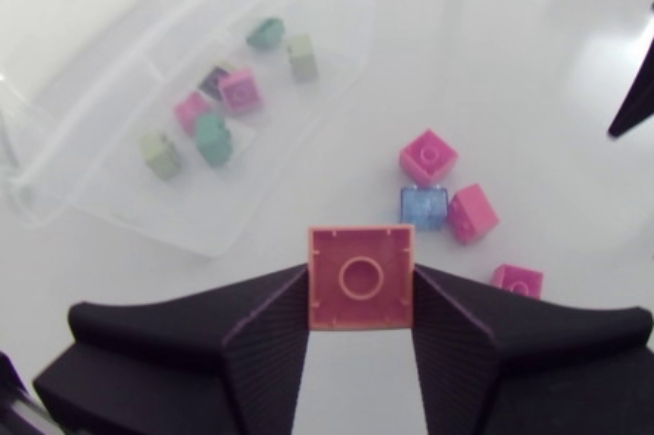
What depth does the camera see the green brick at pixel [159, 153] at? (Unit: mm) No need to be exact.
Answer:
122 mm
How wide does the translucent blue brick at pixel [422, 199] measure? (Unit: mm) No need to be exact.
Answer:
30 mm
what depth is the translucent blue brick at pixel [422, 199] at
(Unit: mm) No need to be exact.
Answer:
217 mm
